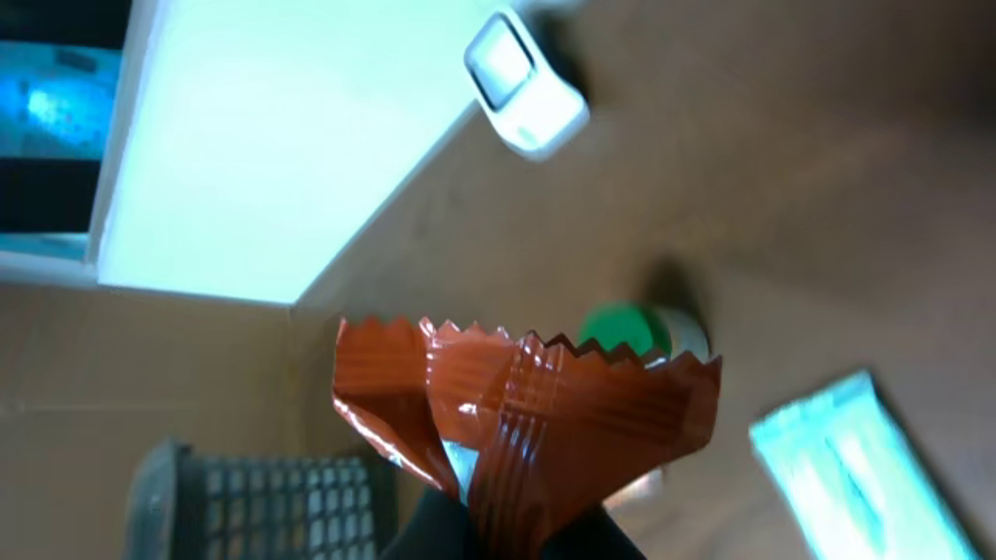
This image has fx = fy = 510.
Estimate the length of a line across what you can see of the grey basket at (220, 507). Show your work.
Actual span ≈ 35.6 cm
Edge pixels: (129, 500), (394, 500)
Apparent span = 394 - 129 = 265 px
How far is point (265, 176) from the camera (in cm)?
74.1
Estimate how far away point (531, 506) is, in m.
0.07
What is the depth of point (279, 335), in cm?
103.5
